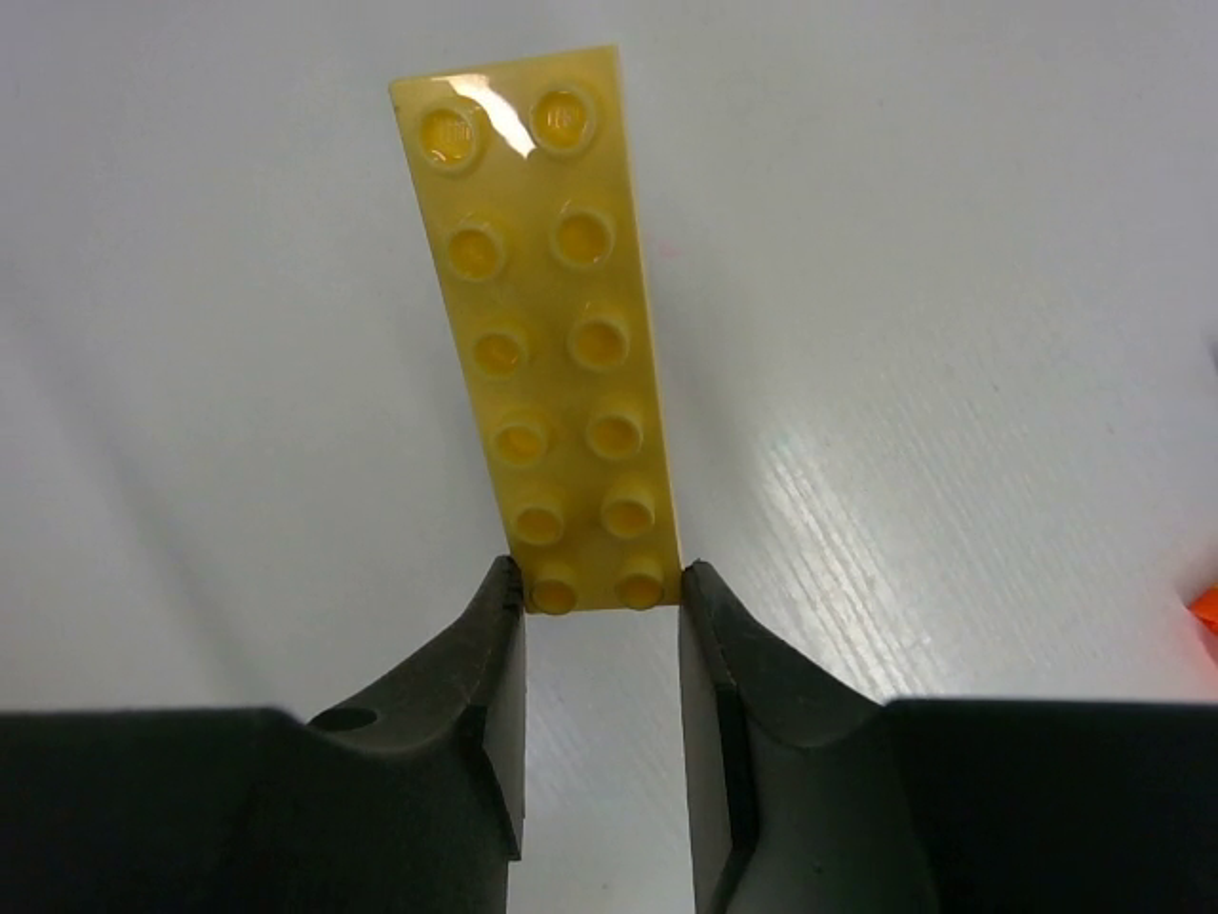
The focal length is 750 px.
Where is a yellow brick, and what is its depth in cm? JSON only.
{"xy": [514, 143], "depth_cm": 10.3}
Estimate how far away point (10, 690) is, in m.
0.280
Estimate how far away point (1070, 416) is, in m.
0.232
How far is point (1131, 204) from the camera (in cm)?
22.7
